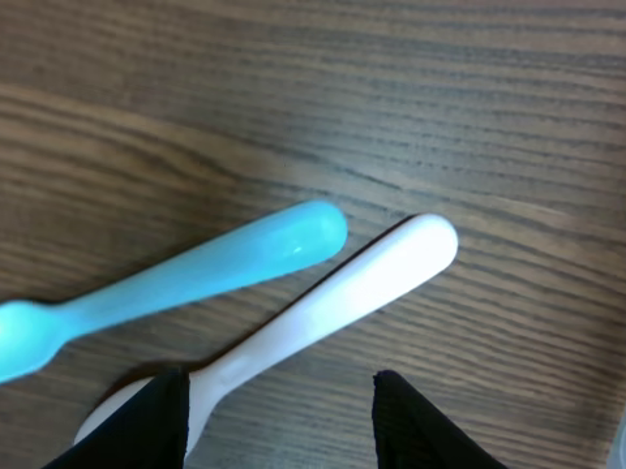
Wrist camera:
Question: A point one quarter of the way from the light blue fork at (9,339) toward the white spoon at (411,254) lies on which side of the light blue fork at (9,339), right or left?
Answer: right

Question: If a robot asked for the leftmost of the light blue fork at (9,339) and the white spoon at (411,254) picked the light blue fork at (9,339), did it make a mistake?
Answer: no

